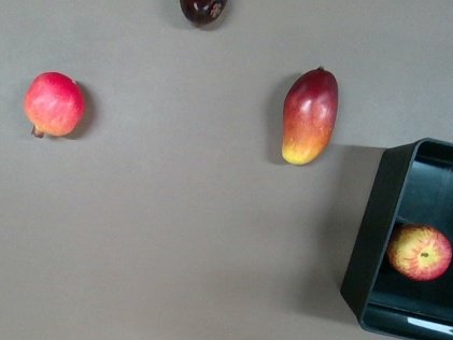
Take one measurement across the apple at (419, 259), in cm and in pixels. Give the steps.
Real span ≈ 7.3 cm
Endpoints: (419, 224), (419, 280)
Span in pixels = 280 − 224 = 56 px
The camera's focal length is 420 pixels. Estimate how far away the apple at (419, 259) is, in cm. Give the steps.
Depth = focal length × real span / span in pixels = 420 × 7.3 / 56 = 54.8 cm
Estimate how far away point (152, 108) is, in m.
0.580
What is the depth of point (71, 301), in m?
0.638
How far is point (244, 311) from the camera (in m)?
0.627
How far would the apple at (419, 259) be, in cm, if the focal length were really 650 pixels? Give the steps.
Depth = focal length × real span / span in pixels = 650 × 7.3 / 56 = 84.7 cm
